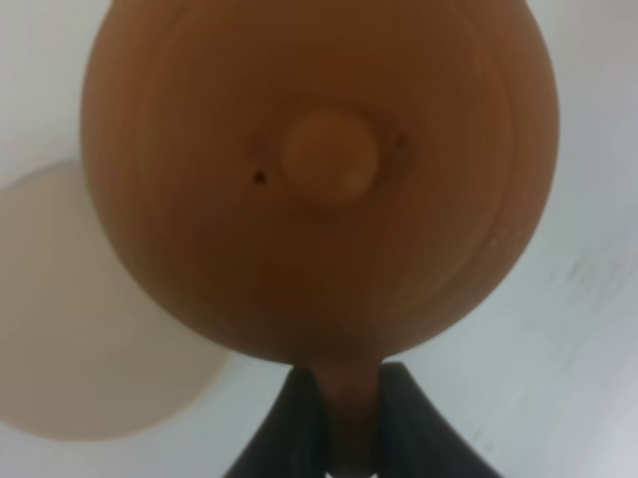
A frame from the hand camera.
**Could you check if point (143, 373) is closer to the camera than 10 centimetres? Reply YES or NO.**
NO

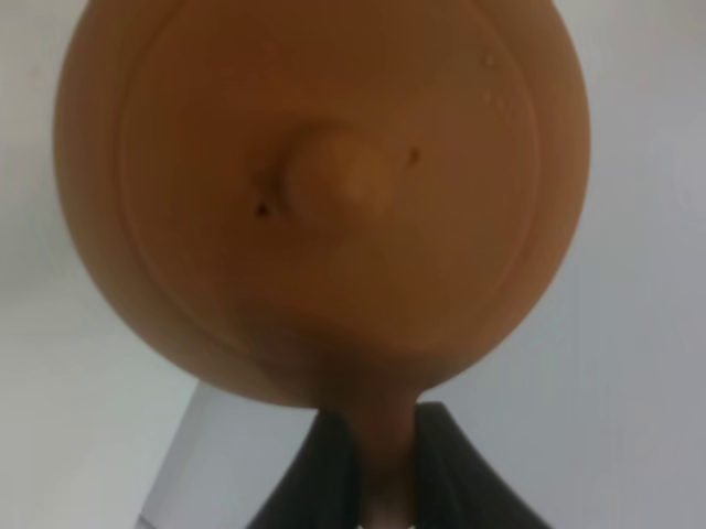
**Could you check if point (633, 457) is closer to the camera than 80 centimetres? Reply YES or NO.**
YES

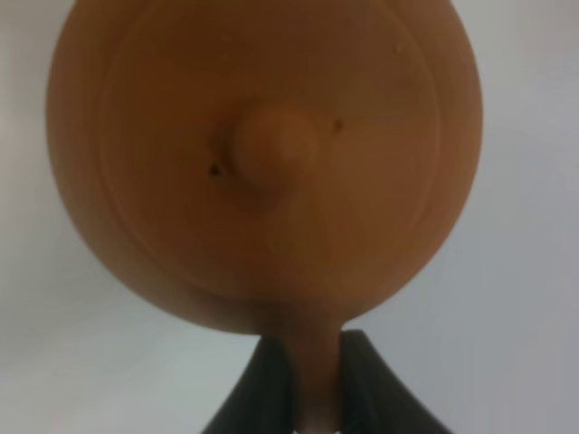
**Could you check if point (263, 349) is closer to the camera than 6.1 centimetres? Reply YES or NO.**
NO

